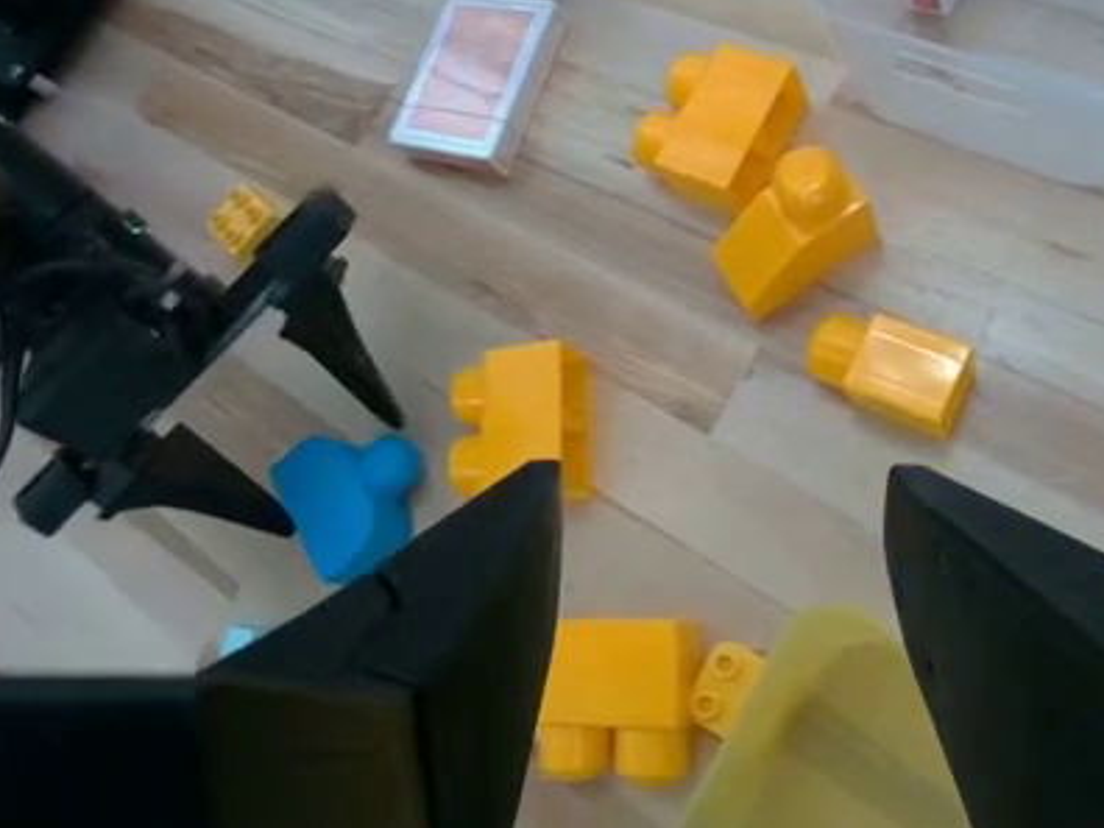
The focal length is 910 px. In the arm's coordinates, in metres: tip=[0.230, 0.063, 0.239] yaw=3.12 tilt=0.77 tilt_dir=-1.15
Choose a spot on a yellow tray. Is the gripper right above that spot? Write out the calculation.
Yellow tray: at (829, 770)
Going straight down, the gripper lands at: (933, 595)
Gap right in the picture ≈ -0.042 m
Gap up in the picture ≈ -0.061 m
Picture right, in the arm's axes = (cos(yaw), sin(yaw)) = (cos(3.12), sin(3.12)) = (-1.000, 0.022)
Picture up, in the arm's axes = (-sin(yaw), cos(yaw)) = (-0.022, -1.000)
Move = gap right × picture right + gap up × picture up = -0.042 × (-1.000, 0.022) + (-0.061) × (-0.022, -1.000) = (0.043, 0.060) m
Goal = tip + move = (0.230, 0.063) + (0.043, 0.060) = (0.273, 0.123) m
Length of the move = √(0.043² + 0.060²) = 0.074 m
Lined up (within 0.02 m)? 0.074 ≥ 0.02, so no
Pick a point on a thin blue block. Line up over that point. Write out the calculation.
Thin blue block: at (347, 483)
Going straight down, the gripper lands at: (933, 595)
Gap right in the picture ≈ -0.242 m
Gap up in the picture ≈ 0.050 m
Picture right, in the arm's axes = (cos(yaw), sin(yaw)) = (cos(3.12), sin(3.12)) = (-1.000, 0.022)
Picture up, in the arm's axes = (-sin(yaw), cos(yaw)) = (-0.022, -1.000)
Move = gap right × picture right + gap up × picture up = -0.242 × (-1.000, 0.022) + 0.050 × (-0.022, -1.000) = (0.241, -0.055) m
Goal = tip + move = (0.230, 0.063) + (0.241, -0.055) = (0.471, 0.008) m
Length of the move = √(0.241² + (-0.055)²) = 0.247 m
Lined up already (within 0.02 m)? 0.247 ≥ 0.02, so no
